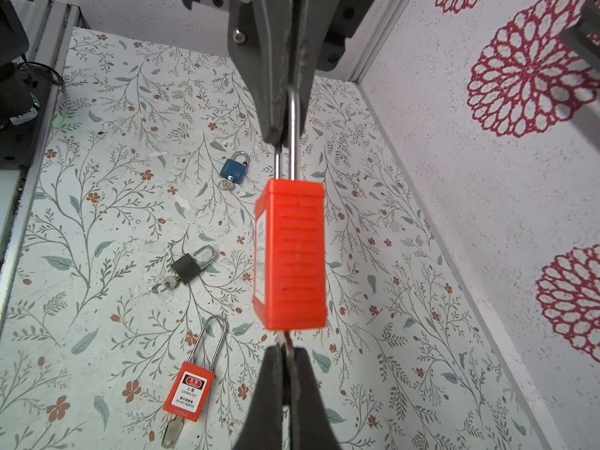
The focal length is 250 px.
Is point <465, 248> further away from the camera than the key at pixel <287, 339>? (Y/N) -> Y.
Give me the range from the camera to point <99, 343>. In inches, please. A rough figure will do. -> 11 in.
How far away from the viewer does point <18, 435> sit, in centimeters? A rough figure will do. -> 23 cm.
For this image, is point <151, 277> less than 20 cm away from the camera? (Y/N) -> N.
